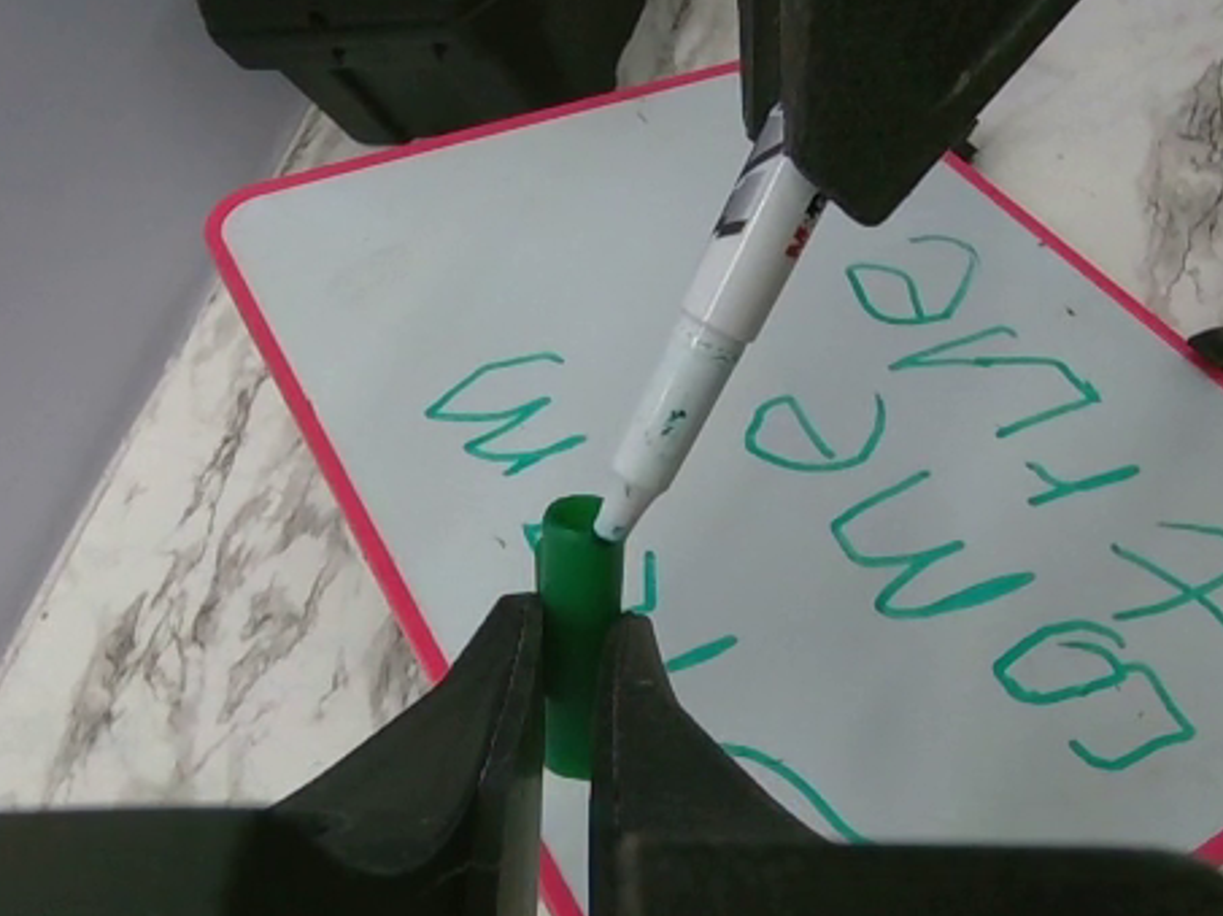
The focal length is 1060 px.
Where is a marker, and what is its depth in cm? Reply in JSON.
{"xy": [770, 214], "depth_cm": 11.3}
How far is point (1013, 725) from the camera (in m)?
0.269
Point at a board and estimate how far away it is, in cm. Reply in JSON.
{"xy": [986, 571], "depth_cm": 29.8}
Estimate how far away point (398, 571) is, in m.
0.287
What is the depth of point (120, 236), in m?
0.596
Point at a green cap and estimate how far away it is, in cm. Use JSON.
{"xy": [579, 563], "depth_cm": 13.7}
